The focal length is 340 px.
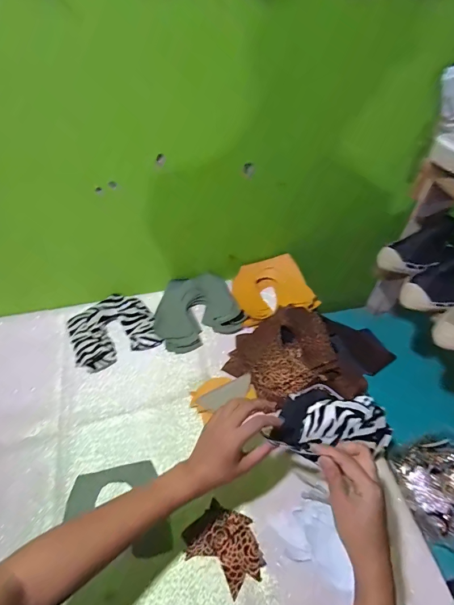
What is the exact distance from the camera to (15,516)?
49.2cm

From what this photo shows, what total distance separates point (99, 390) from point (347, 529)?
1.487 ft

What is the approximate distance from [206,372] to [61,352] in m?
0.291

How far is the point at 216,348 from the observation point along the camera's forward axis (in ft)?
2.217

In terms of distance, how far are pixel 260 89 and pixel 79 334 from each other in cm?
57.5

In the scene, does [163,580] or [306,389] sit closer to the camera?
[163,580]

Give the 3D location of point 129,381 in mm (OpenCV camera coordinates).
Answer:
(-183, 147, 631)

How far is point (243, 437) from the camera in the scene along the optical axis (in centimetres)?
40.9

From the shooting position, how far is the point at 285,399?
1.945 ft

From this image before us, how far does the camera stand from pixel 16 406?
23.57 inches

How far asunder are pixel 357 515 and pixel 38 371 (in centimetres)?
58.4

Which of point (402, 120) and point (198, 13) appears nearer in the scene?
point (198, 13)

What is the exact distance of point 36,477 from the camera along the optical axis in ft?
1.730

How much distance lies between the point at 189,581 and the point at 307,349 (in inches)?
15.45

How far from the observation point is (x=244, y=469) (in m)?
0.419

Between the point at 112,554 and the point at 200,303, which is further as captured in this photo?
the point at 200,303

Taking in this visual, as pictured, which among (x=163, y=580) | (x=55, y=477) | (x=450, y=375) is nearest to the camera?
(x=163, y=580)

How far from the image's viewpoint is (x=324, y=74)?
58.2 centimetres

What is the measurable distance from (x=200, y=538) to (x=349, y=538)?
0.229 m

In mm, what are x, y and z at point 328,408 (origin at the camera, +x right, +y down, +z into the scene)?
(164, 171, 546)

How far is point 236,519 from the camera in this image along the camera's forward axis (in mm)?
489

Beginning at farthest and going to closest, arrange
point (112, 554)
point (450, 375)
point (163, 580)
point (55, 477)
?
point (450, 375) → point (55, 477) → point (163, 580) → point (112, 554)

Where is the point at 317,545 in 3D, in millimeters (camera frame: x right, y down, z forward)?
(124, 332, 463)
